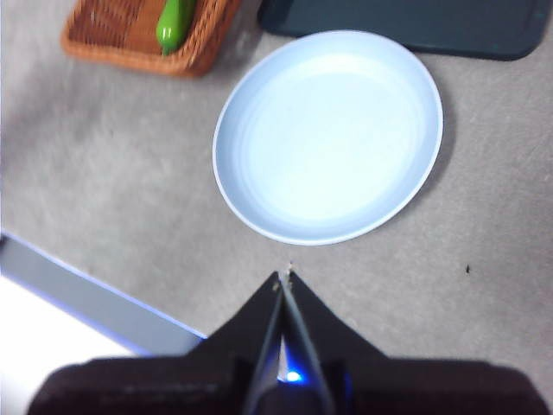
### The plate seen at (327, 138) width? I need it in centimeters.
19.9 centimeters

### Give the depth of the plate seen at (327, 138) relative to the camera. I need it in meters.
Maybe 0.354 meters.

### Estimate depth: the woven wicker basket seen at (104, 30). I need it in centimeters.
45.9 centimeters.

